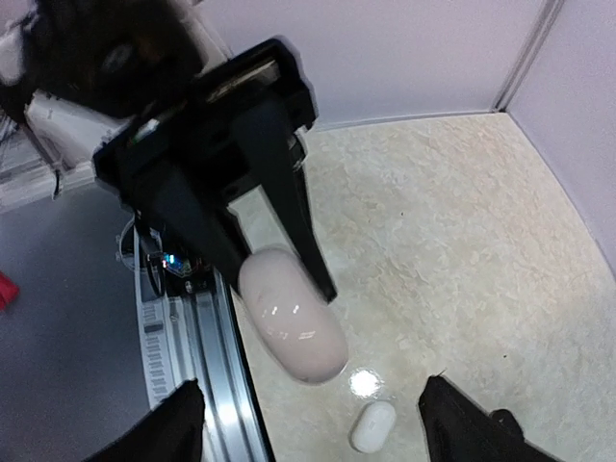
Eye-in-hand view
- Give me the range from the camera to point [535, 420]. In inches, please. Tell me briefly.
- I'd estimate 13.5 inches.
- How far is it from point [468, 345] over to point [201, 309], in inches? Tell me briefly.
- Best guess: 14.5 inches.
- Work out how far point [352, 116] is from point [584, 156]. In inches, please. Tell me briefly.
- Best guess: 20.3 inches.
- Please report the distance between the lens and point [584, 156]. In inches, please. Tell me briefly.
- Approximately 20.2 inches.
- camera to point [468, 345] distance pls
In inches, please. Tell me briefly.
- It's roughly 15.9 inches from the lens.
- For this image, is the camera closer to point [201, 309] or not, when compared with point [352, 116]? (Y/N)
- Y
